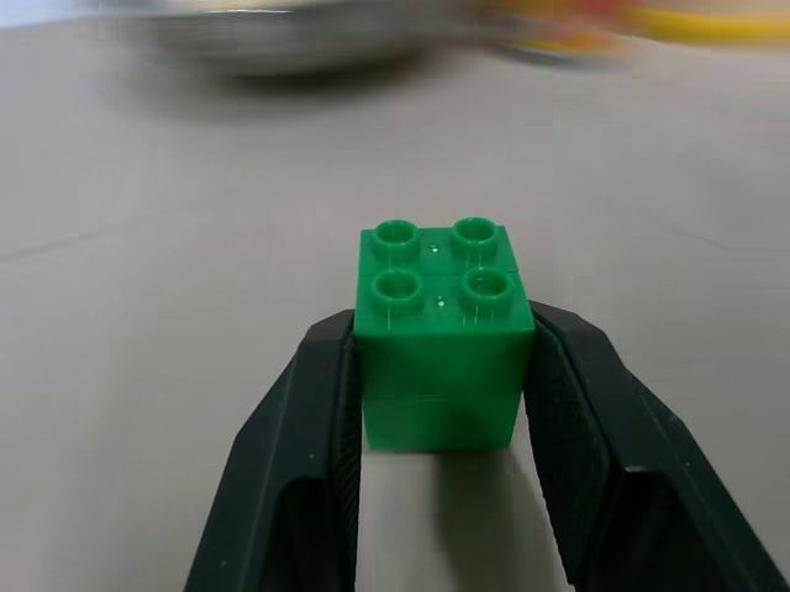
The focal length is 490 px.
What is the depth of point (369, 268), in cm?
9.8
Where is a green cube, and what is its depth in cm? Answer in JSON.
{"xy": [442, 339], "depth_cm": 8.5}
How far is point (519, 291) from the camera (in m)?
0.091
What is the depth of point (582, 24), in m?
0.272
